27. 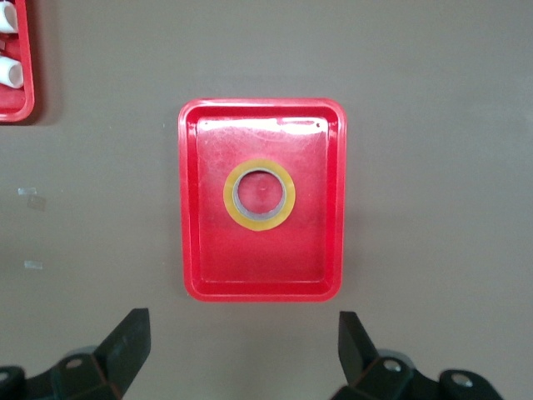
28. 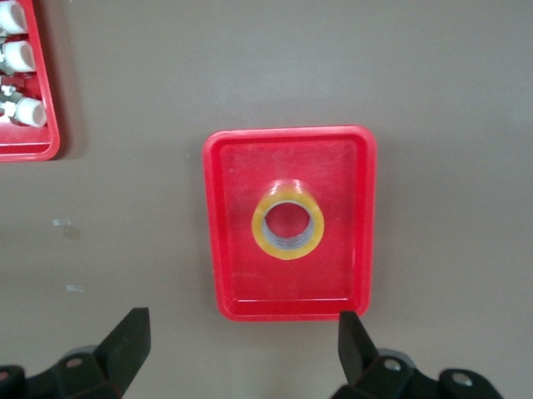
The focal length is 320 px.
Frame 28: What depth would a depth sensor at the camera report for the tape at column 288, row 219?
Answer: about 21.6 in
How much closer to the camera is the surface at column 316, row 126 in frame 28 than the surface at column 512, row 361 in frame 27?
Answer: 4.2 in
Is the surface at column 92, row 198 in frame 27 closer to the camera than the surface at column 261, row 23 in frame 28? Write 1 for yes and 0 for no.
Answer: 0
